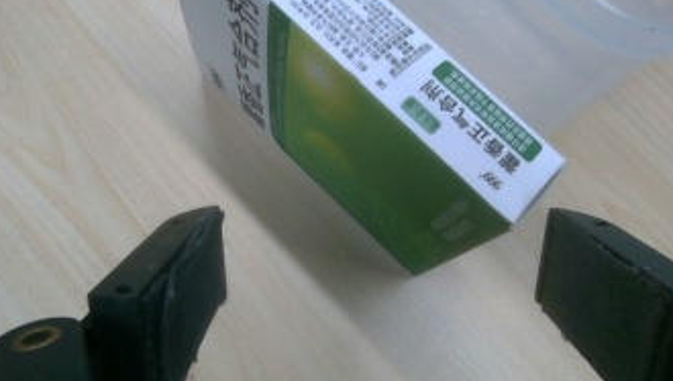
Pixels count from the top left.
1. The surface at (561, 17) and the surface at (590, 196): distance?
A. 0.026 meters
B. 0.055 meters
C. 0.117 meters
C. 0.117 meters
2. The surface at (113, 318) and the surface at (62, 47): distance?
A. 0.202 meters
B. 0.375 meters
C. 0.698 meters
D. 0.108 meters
A. 0.202 meters
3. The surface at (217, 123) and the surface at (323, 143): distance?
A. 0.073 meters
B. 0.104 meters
A. 0.073 meters
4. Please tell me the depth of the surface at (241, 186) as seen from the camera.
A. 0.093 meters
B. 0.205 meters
B. 0.205 meters
